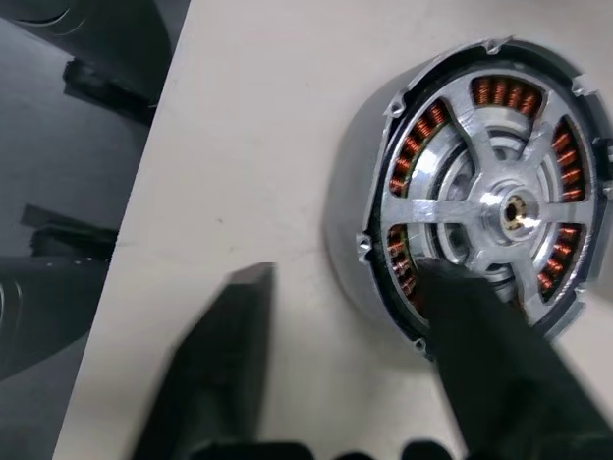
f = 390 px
camera to the thin silver metal spoked rotor at (x=491, y=206) distance pls
[inches] No need to be exact.
around 4 in

How far away does the spot at pixel (x=186, y=52) sit from the point where this was shot, in inches? No need to be exact.
around 4 in

Work out how far the motor housing at (x=384, y=206) is from the camera's viewpoint. [inches] No need to be exact.
around 4 in

Let me know the depth of the spot at pixel (x=373, y=59). [inches] No need to be exact.
around 5 in

Which is farther from the spot the photo was taken from, the spot at pixel (x=242, y=330) or the spot at pixel (x=341, y=168)?
the spot at pixel (x=341, y=168)

Taking depth into account, what's the distance between the motor housing at (x=384, y=206) and the spot at pixel (x=186, y=52), in inches? No need to be exact.
around 3 in

